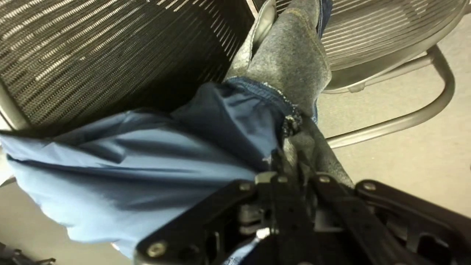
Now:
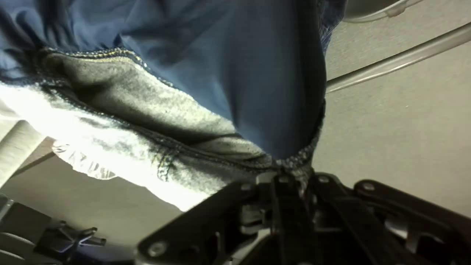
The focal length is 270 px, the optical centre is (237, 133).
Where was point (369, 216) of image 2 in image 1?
on the gripper
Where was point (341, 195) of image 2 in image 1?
on the gripper
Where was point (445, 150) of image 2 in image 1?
hidden
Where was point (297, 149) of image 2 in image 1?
moved
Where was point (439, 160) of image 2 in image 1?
hidden
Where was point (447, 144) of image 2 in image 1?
hidden
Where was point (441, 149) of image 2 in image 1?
hidden
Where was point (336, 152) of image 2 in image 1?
hidden
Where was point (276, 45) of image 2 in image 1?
hidden
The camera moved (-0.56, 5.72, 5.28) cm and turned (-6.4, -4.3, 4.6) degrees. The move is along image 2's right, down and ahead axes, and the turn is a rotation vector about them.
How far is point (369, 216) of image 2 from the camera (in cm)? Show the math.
Match in image 1: it moves with the camera, so can't triangulate
Depth ≈ 9.3 cm
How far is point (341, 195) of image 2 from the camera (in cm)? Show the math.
Match in image 1: it moves with the camera, so can't triangulate
Depth ≈ 11.0 cm
